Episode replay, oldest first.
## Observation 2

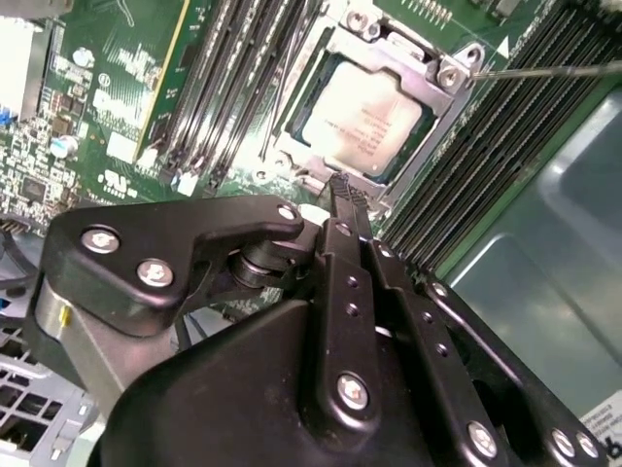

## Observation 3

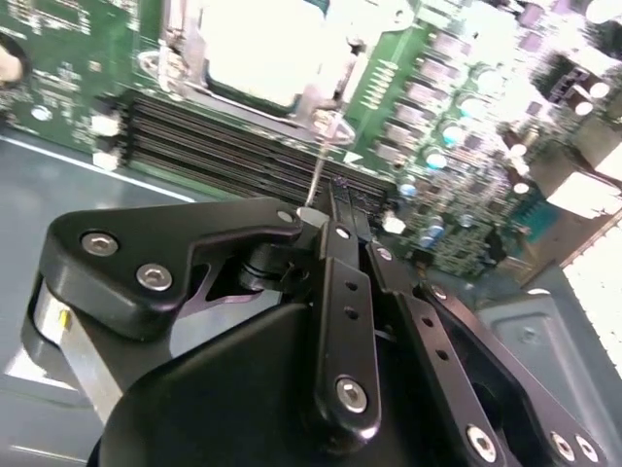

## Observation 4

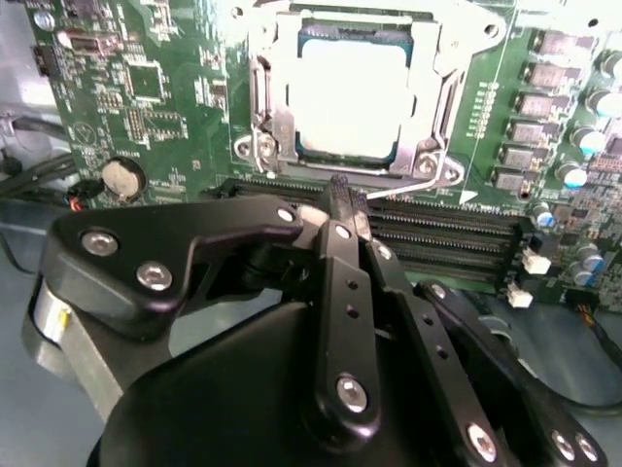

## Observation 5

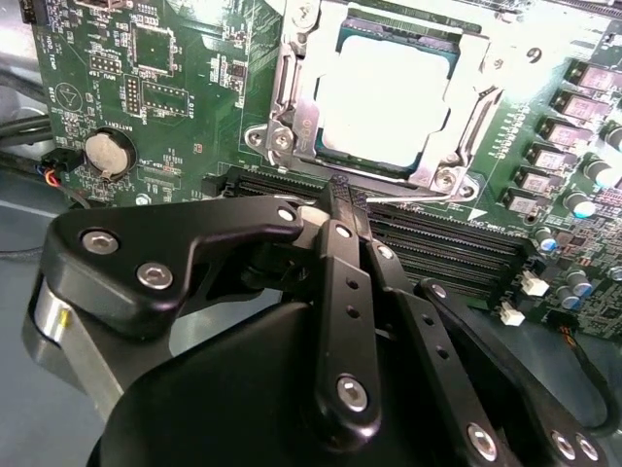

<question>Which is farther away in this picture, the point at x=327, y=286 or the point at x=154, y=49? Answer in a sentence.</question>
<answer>The point at x=154, y=49 is more distant.</answer>
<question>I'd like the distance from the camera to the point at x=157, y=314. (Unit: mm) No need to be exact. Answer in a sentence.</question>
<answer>It's roughly 68 mm from the lens.</answer>
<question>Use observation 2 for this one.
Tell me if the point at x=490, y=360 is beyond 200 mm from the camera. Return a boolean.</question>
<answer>False</answer>
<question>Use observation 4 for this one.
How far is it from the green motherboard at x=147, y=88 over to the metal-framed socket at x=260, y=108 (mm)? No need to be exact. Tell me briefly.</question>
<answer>Roughly 56 mm.</answer>
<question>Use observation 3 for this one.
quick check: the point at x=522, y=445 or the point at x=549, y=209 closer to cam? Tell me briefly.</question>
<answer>The point at x=522, y=445, I think.</answer>
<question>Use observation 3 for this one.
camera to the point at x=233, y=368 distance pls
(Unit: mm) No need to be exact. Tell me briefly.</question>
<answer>66 mm.</answer>
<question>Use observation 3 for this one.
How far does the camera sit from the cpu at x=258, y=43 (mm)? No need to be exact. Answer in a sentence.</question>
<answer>The depth is 155 mm.</answer>
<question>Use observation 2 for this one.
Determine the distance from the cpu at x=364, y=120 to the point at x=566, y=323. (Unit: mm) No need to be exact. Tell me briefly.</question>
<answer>Just about 114 mm.</answer>
